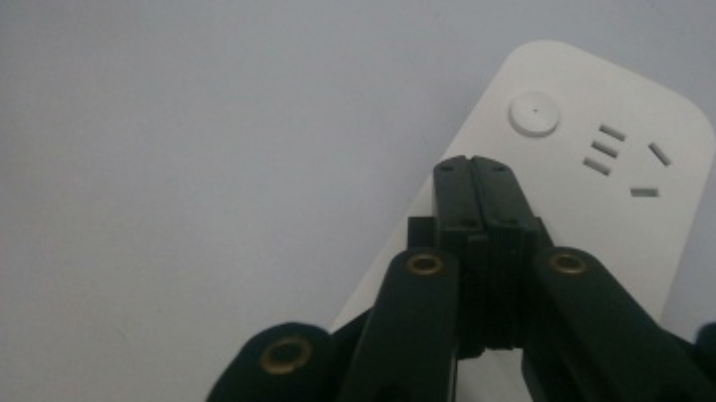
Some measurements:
**Tell me how wide the round button is.**
Around 15 millimeters

**How far from the camera would you say the socket is?**
Around 122 millimeters

